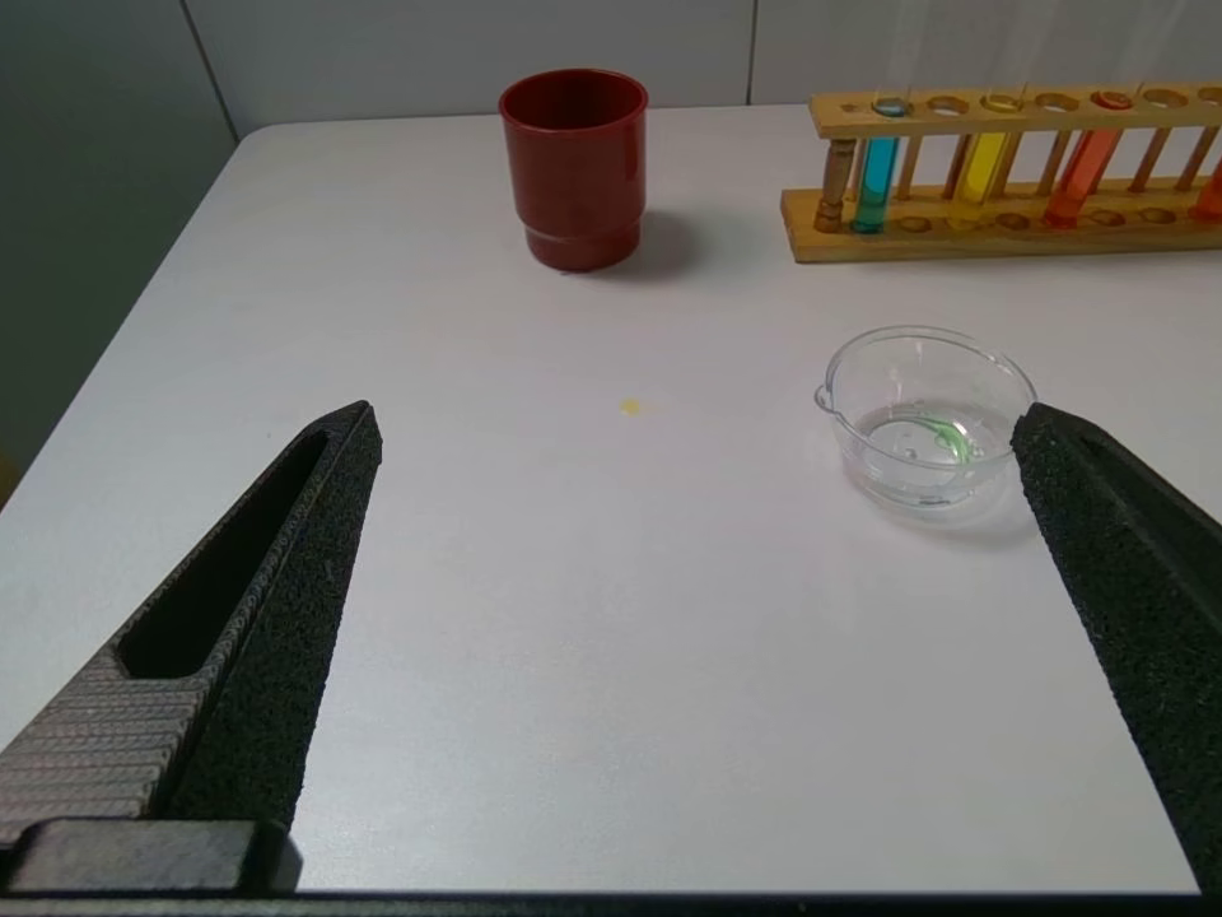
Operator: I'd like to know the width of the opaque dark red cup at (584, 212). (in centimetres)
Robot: Maybe 7.3 centimetres.
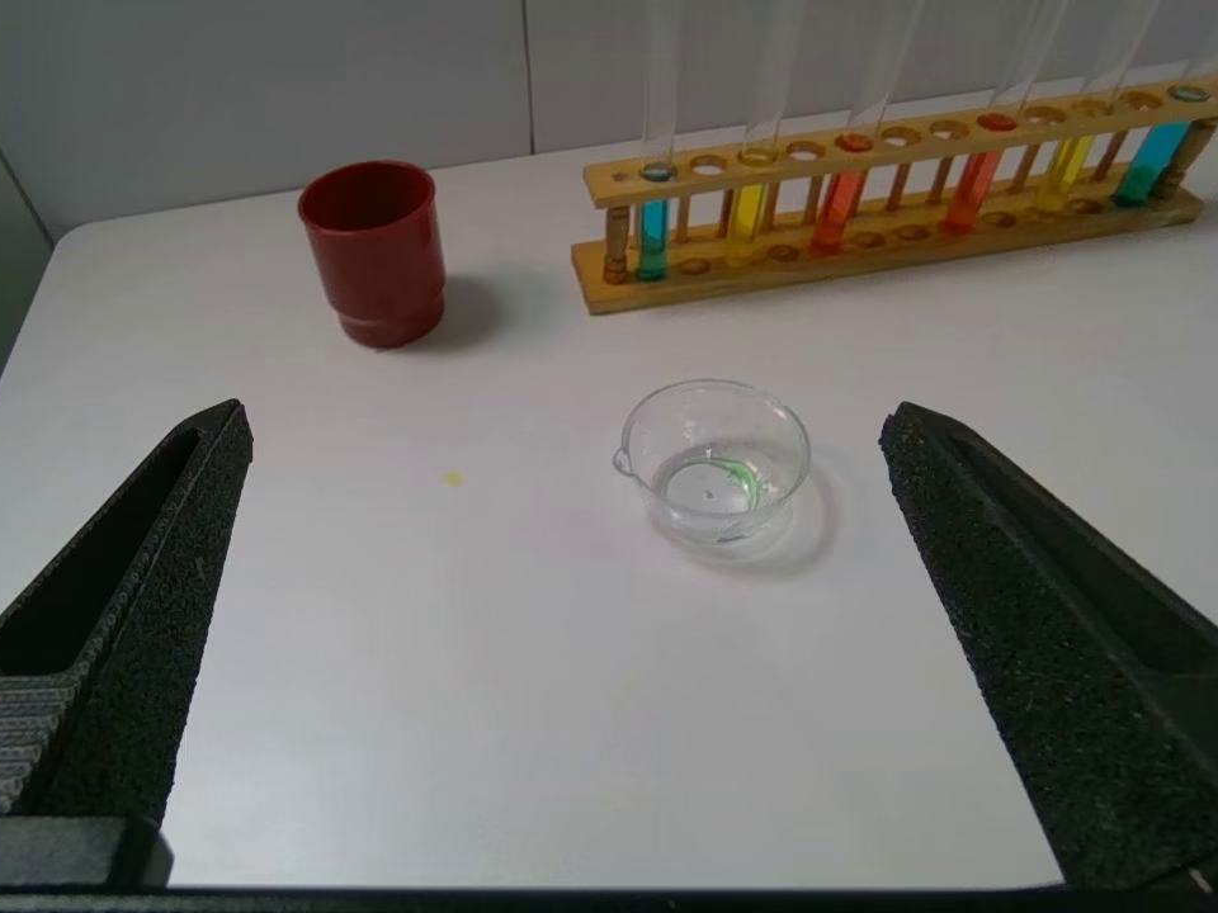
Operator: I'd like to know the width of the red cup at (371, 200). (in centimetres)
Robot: Maybe 7.2 centimetres.
